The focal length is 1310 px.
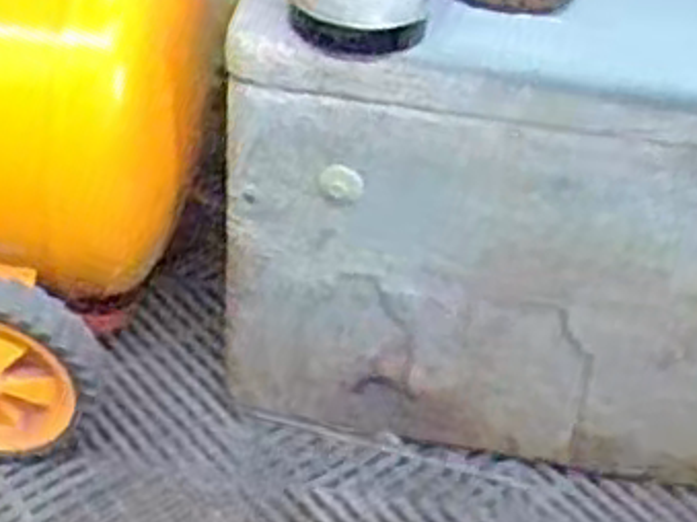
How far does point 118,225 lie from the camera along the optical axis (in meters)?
0.884

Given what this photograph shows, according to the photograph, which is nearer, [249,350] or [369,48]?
[369,48]

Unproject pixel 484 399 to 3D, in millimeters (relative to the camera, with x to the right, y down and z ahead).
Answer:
(94, 97, 935)

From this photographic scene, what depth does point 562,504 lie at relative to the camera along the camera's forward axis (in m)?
0.944

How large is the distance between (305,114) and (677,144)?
0.217 meters

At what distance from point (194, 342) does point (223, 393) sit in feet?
0.219

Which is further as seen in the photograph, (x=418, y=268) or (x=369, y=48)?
(x=418, y=268)

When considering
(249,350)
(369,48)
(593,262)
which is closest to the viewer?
(369,48)

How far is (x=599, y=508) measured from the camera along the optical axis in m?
0.948

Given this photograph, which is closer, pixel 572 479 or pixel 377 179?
pixel 377 179

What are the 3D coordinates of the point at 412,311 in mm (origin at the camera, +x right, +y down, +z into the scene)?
(42, 34, 890)

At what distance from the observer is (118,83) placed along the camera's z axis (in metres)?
0.838

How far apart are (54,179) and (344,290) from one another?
20.9 centimetres

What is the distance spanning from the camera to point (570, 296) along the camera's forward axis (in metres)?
0.860

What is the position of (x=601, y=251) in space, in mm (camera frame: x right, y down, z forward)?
(156, -6, 831)

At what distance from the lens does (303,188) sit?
823 mm

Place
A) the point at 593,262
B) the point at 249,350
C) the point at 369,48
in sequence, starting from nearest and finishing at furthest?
the point at 369,48, the point at 593,262, the point at 249,350

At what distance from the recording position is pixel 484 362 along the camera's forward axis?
0.912 metres

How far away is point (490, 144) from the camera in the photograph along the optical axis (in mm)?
791

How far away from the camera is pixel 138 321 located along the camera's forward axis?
1016 mm

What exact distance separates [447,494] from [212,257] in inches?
10.11

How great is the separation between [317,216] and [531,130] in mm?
148

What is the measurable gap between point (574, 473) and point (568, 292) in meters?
0.168
